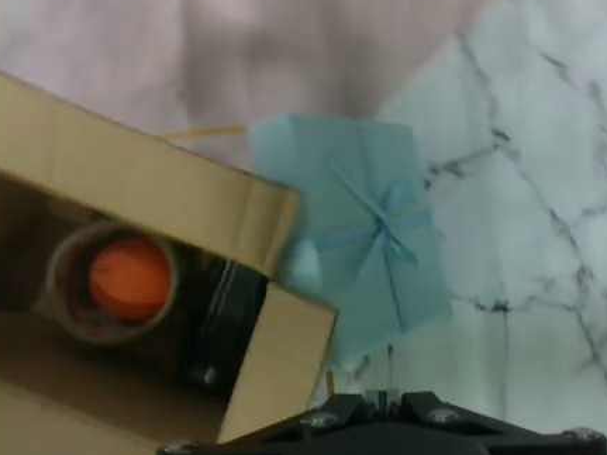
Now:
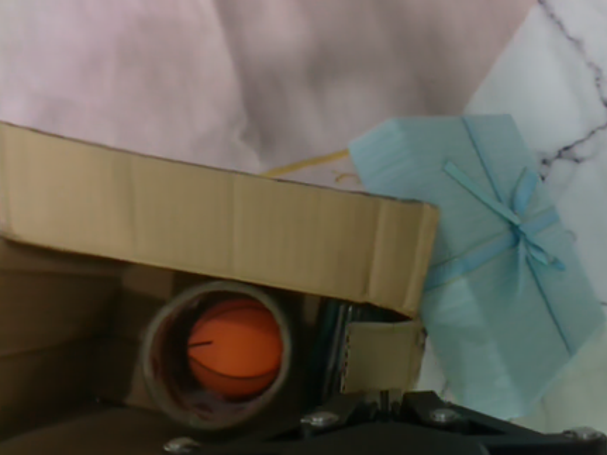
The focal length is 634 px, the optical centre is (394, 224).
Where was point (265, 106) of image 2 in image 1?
[202, 75]
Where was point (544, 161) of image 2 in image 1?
[433, 169]
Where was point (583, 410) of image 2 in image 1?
[423, 382]
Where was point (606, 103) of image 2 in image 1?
[494, 132]
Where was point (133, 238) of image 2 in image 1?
[51, 171]
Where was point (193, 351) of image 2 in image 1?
[94, 275]
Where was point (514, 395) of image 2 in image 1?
[336, 351]
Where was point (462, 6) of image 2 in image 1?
[390, 23]
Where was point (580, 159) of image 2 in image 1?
[463, 175]
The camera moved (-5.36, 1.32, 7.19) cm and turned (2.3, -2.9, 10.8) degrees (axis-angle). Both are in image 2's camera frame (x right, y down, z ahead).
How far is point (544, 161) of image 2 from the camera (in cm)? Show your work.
In image 1: (433, 169)
Lens distortion: small
With the camera's turn undone = (433, 169) rotated by (-2.3, 2.9, -10.8) degrees = (456, 185)
Parallax in x = 456 - 544 = -88 px
Pixels from centre = 456 - 394 = 62 px
Depth = (focal length × move right - pixels from centre × move ahead) / parallax = (634 × (-5.36) - 62 × 7.19) / (-88) = (-3398.24 - 445.78) / (-88) = -3844.02 / (-88) = 43.7 cm
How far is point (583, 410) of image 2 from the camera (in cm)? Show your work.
In image 1: (423, 382)
Lens distortion: small
With the camera's turn undone = (423, 382) rotated by (-2.3, 2.9, -10.8) degrees = (488, 399)
Parallax in x = 488 - 583 = -95 px
Pixels from centre = 488 - 394 = 94 px
Depth = (focal length × move right - pixels from centre × move ahead) / parallax = (634 × (-5.36) - 94 × 7.19) / (-95) = (-3398.24 - 675.86) / (-95) = -4074.1 / (-95) = 42.9 cm
